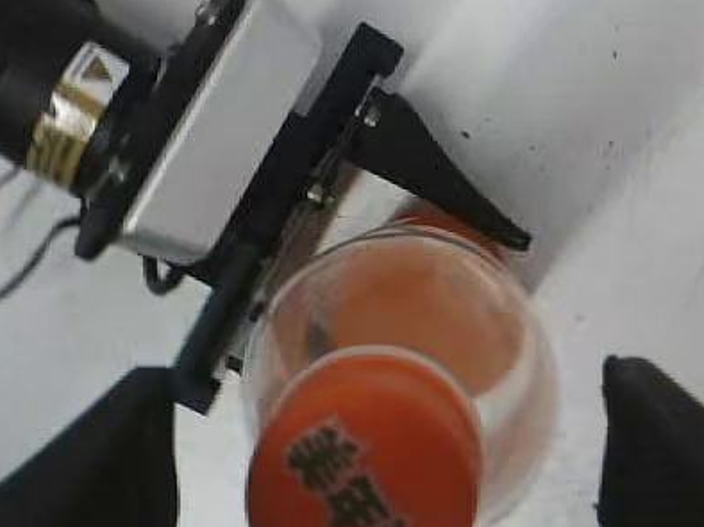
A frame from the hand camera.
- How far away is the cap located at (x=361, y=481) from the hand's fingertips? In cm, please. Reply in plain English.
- Distance from the fingertips to the cap located at (x=361, y=481): 1.6 cm.
